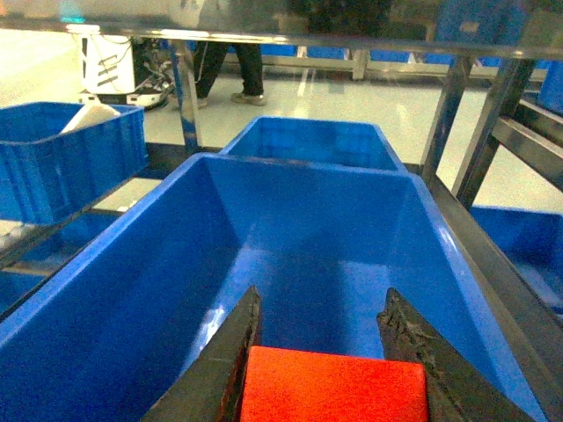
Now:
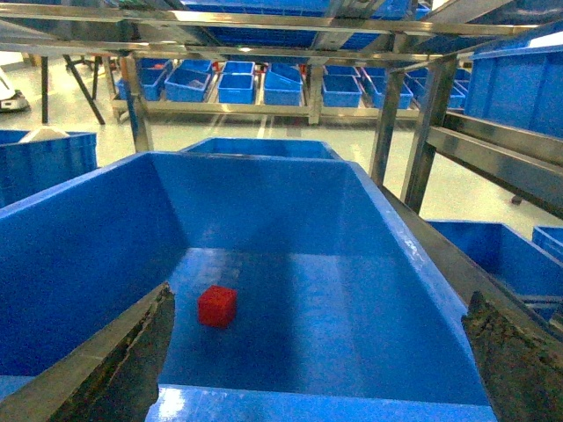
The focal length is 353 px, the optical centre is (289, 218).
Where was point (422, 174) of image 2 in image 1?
[481, 165]
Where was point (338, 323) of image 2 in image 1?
hidden
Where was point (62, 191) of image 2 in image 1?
[130, 225]
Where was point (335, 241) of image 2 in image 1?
[388, 252]
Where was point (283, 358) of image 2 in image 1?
hidden
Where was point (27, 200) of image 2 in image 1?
[101, 242]
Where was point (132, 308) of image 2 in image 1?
on the gripper
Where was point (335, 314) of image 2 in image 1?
hidden
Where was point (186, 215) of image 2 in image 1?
[238, 217]
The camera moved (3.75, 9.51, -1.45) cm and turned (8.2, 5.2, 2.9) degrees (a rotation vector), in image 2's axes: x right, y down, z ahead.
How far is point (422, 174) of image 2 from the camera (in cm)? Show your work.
In image 1: (481, 165)
Lens distortion: small
Corrected for the turn = (481, 165) rotated by (-8.2, -5.2, -2.9) degrees = (438, 209)
Shift in y = 209 - 174 = 35 px
Pixels from centre = 209 - 218 = -9 px
Depth = (focal length * move down - pixels from centre * move ahead) / shift = (353 * 9.51 - (-9) * (-1.45)) / 35 = (3357.03 - 13.05) / 35 = 3343.98 / 35 = 95.5 cm
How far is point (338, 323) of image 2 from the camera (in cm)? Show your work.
In image 1: hidden, so can't triangulate
Depth by eye: about 44.4 cm
